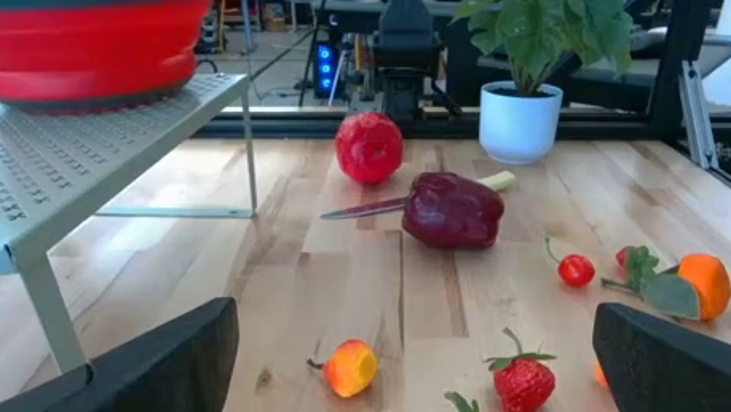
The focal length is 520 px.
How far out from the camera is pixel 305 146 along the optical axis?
0.69m

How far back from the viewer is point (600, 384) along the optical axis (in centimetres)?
30.1

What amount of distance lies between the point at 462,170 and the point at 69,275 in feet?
1.41

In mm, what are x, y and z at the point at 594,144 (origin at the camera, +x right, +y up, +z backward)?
(315, 84, -709)

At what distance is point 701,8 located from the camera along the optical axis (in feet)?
2.25

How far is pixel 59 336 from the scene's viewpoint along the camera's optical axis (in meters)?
0.21

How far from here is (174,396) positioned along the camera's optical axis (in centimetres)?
7.9

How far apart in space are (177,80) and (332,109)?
397mm

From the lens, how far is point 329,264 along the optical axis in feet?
1.42

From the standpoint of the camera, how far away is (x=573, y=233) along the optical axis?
484mm

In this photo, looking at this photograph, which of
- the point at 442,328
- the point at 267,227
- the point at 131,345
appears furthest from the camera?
the point at 267,227

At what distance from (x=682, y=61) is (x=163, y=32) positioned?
68.4 cm

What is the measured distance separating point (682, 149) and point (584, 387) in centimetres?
55.6

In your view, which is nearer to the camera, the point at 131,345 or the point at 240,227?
the point at 131,345

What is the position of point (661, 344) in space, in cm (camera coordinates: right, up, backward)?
(4.9, -2.3, -8.4)

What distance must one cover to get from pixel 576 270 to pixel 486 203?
90 millimetres

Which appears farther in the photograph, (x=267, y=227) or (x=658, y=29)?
(x=658, y=29)

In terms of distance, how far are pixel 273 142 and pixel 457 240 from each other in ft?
1.16

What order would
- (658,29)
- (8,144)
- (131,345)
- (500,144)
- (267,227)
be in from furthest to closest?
(658,29)
(500,144)
(267,227)
(8,144)
(131,345)

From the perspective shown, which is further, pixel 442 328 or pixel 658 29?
pixel 658 29

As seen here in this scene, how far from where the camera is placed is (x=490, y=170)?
2.078ft

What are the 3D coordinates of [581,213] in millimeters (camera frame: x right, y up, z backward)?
(220, -8, -522)

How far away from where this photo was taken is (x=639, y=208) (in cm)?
53.0
